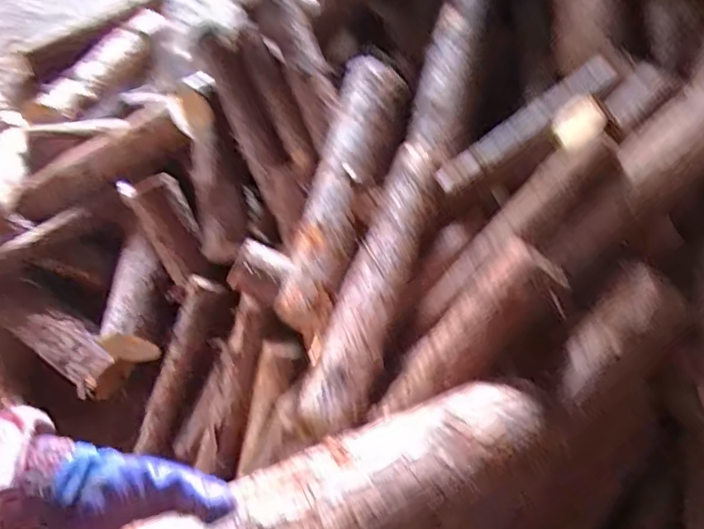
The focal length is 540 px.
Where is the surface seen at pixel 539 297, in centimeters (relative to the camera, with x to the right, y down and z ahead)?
(24.3, 4.2, 69.9)

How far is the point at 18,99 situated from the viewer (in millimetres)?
1883

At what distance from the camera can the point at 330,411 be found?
2.371 feet

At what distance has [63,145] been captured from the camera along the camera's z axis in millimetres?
1733

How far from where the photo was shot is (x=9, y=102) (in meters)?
1.891

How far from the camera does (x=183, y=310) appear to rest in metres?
1.185

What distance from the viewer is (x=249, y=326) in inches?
41.71

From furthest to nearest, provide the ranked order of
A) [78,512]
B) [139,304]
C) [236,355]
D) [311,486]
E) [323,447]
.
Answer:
[139,304], [236,355], [323,447], [311,486], [78,512]

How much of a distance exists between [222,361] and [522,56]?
103.9 centimetres

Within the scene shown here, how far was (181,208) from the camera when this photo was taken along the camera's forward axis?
4.160 feet

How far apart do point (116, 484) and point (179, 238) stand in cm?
96.4

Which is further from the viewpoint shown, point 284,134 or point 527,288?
point 284,134

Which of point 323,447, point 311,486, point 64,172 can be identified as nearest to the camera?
point 311,486

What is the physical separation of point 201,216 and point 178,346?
0.293 meters

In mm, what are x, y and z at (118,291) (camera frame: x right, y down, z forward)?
(-518, 60, 1199)

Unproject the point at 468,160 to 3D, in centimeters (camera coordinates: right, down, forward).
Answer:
(21.8, -19.3, 100.5)

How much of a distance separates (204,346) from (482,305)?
69.9 cm

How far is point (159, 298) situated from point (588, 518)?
0.949 meters

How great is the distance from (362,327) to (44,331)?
0.923 meters

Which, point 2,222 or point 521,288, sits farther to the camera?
point 2,222

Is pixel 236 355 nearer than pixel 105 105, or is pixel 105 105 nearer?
pixel 236 355

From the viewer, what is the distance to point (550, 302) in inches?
27.78

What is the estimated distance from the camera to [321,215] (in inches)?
34.65
